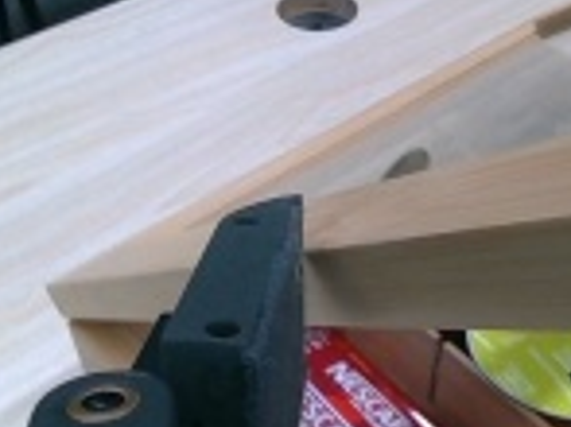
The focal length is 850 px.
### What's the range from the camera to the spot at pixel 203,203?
The spot at pixel 203,203 sits about 0.290 m away.

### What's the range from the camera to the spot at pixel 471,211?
The spot at pixel 471,211 sits about 0.092 m away.

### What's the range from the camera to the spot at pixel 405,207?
The spot at pixel 405,207 sits about 0.112 m away.

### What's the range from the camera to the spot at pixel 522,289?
The spot at pixel 522,289 sits about 0.086 m away.

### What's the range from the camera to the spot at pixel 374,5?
The spot at pixel 374,5 sits about 0.522 m away.

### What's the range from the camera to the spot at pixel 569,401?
The spot at pixel 569,401 sits about 0.230 m away.

